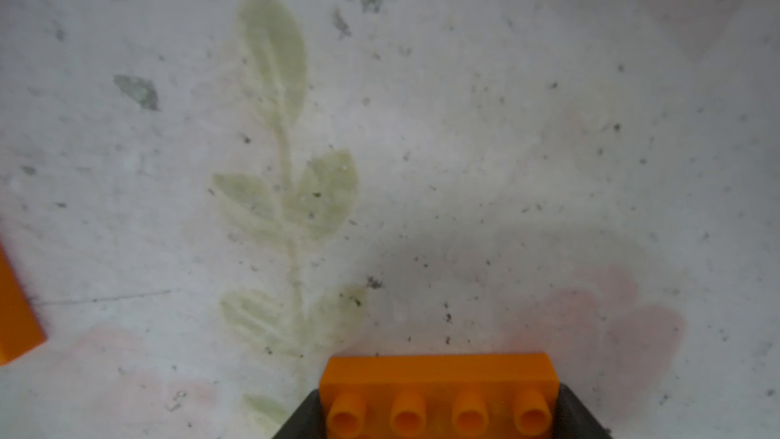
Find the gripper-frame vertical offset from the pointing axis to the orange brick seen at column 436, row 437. down: 0.1 centimetres
